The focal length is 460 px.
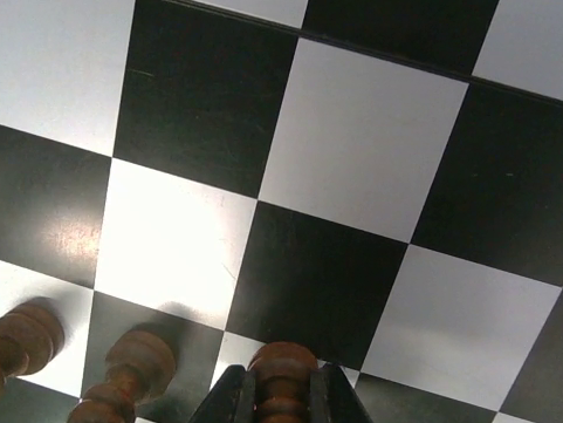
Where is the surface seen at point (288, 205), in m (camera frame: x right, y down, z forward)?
(0.001, -0.001, 0.093)

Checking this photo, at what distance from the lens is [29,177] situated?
99 millimetres

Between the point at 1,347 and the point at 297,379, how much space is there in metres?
0.06

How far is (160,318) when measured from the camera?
104mm

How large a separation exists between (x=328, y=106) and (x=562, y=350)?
0.07 m

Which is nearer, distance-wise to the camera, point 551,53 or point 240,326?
point 551,53

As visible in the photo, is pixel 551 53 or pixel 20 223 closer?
pixel 551 53

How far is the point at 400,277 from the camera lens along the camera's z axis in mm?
94

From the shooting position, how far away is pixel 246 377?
8.3cm

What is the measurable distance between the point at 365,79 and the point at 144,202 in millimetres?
51

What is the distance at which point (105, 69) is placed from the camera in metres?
0.09

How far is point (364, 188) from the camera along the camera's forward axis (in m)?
0.09

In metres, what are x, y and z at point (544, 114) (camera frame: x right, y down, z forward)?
(0.047, -0.017, 0.082)

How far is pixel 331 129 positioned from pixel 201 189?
0.03m

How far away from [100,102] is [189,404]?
72 mm

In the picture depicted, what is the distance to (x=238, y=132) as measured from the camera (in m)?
0.09

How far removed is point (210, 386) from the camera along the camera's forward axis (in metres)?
0.11

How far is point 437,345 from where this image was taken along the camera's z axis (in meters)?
0.10

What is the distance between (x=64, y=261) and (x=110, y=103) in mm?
38

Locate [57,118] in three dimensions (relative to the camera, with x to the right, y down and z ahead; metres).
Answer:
(-0.046, -0.019, 0.095)
